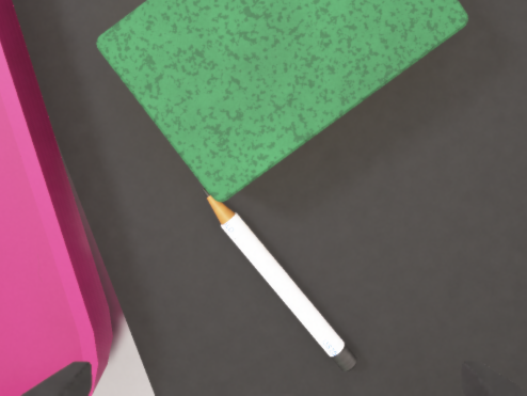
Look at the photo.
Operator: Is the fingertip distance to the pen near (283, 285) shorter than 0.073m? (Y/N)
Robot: N
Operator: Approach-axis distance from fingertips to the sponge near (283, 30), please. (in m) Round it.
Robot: 0.07
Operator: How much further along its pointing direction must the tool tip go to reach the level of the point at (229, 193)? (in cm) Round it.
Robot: 7
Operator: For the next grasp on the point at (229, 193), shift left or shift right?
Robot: left
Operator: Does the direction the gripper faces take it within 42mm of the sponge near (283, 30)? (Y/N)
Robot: N
